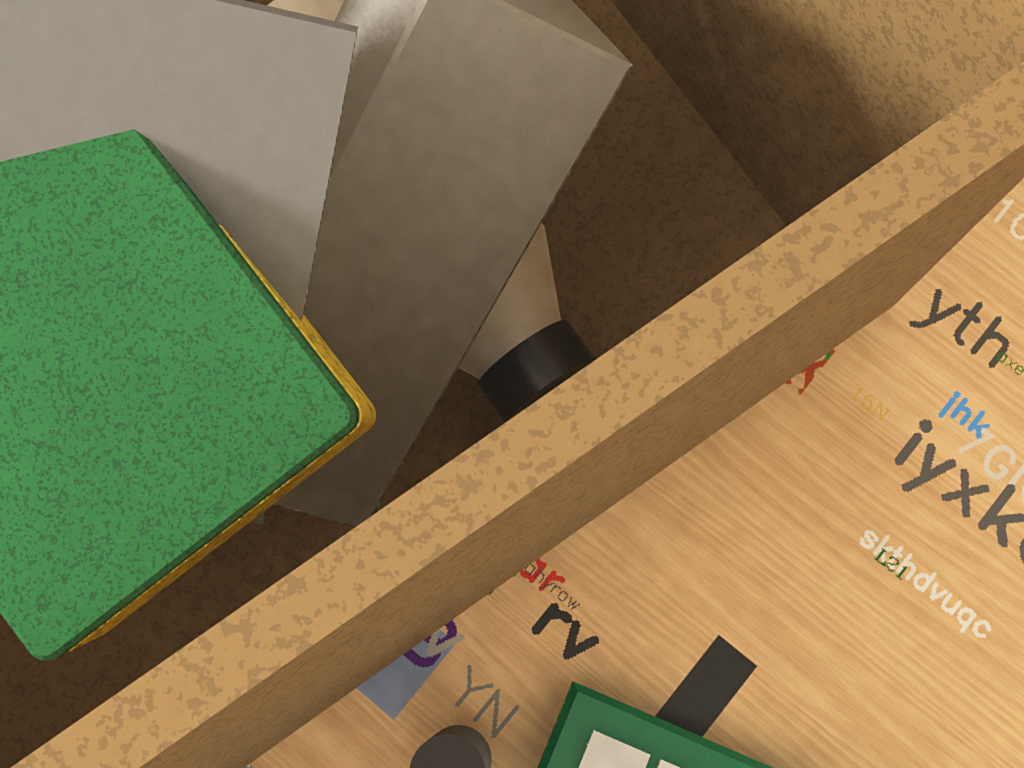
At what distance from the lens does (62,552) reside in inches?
9.70

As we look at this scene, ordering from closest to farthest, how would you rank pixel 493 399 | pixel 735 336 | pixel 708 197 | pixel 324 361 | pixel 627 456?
pixel 735 336 → pixel 324 361 → pixel 627 456 → pixel 493 399 → pixel 708 197

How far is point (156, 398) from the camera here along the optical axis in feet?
0.81

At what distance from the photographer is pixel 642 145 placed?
415mm

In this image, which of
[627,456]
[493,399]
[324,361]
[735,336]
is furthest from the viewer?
[493,399]

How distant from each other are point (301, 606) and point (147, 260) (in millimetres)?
68

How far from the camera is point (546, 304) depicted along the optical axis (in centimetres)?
37.0

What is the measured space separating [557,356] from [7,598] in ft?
0.53

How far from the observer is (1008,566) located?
394 mm

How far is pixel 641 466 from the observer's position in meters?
0.34

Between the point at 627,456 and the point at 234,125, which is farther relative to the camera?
the point at 627,456

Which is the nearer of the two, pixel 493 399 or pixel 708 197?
pixel 493 399

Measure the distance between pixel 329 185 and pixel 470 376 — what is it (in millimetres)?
120

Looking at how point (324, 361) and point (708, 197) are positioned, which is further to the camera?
point (708, 197)

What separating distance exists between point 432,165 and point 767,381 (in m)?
0.11

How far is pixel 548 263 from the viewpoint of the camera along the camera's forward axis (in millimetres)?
376

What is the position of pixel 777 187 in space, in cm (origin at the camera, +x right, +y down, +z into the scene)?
(7.5, -5.5, 39.7)

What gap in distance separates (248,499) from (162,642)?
6.32 inches

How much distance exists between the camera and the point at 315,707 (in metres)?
0.35

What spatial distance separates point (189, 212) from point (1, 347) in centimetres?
4.1

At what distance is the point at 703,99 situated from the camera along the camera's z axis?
40.6 centimetres

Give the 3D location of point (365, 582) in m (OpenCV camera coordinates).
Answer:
(-0.023, 0.032, 0.226)

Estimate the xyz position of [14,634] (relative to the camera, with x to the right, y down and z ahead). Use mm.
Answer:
(-137, 69, 390)
